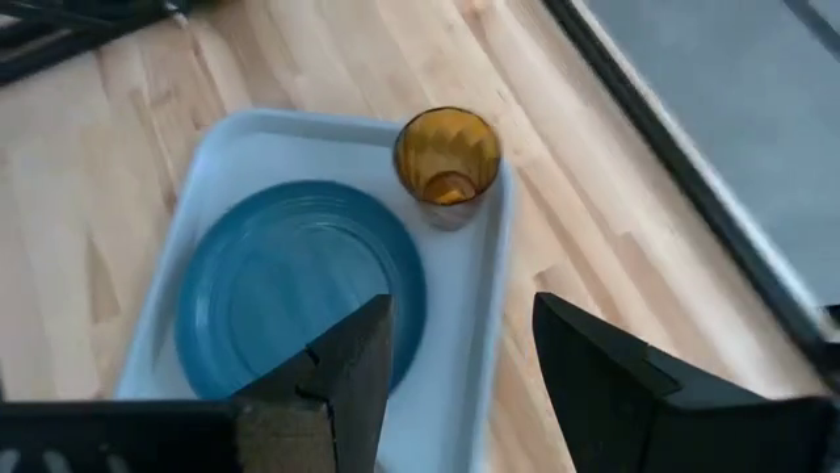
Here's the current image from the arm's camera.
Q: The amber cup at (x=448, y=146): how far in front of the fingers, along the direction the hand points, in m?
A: 0.321 m
